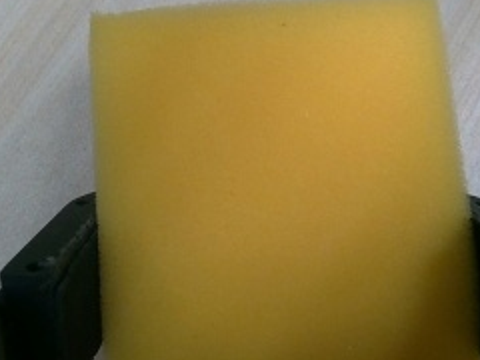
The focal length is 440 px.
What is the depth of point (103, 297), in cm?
7.5
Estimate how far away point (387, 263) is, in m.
0.072
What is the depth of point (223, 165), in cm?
7.2
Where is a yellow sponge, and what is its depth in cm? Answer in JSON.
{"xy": [289, 309], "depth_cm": 7.1}
